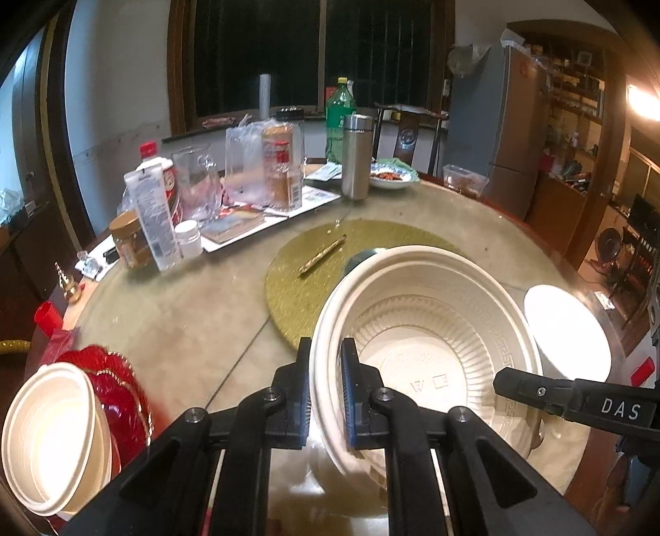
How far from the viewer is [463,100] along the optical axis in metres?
1.200

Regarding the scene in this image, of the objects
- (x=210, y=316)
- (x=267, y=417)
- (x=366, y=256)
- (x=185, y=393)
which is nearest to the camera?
(x=267, y=417)

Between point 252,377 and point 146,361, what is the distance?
0.458ft

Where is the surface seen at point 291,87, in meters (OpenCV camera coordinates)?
(-0.222, -1.177, 1.224)

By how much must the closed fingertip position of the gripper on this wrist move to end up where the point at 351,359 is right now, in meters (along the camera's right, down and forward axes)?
(0.010, -0.002, -0.032)

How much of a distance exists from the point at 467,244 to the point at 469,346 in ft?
1.223

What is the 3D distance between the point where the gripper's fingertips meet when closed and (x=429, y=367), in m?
0.073

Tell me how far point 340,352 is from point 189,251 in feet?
1.082

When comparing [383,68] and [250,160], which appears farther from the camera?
[383,68]

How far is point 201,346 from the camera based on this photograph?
26.4cm

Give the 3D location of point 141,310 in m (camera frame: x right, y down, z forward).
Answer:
(-0.269, 0.046, 0.296)

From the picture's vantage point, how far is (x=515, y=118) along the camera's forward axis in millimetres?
957

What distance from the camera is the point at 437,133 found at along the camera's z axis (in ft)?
3.706

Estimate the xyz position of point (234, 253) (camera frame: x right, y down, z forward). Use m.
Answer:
(-0.155, -0.042, 0.406)

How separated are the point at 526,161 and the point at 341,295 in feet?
6.114

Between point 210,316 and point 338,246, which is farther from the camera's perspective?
point 338,246

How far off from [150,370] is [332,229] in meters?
0.348

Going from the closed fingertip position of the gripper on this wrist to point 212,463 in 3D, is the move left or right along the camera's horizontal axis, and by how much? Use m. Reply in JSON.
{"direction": "left", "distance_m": 0.035}

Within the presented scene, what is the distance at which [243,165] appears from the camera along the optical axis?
1.402 ft

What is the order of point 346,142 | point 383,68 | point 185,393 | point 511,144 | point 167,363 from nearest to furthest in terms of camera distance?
point 185,393
point 167,363
point 346,142
point 511,144
point 383,68

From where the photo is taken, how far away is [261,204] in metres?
0.492

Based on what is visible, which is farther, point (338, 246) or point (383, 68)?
point (383, 68)

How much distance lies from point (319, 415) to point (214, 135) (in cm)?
158.3

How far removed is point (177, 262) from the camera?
33.9 centimetres

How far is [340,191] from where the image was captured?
0.578 meters

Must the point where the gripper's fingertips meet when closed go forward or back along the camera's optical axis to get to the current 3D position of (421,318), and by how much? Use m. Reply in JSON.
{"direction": "forward", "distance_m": 0.033}

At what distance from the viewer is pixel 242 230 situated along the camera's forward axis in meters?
0.401
